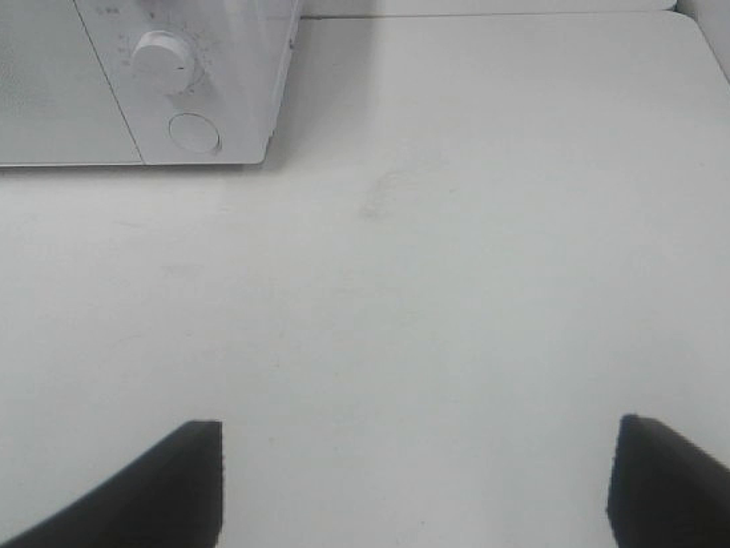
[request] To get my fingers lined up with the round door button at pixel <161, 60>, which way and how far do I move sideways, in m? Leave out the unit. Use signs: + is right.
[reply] -0.157
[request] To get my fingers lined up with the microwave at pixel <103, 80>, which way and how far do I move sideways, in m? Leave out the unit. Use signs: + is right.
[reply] -0.208
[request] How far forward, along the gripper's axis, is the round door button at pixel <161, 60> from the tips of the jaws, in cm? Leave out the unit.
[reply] 35.6
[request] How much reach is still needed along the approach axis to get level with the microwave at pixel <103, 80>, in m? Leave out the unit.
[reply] 0.384
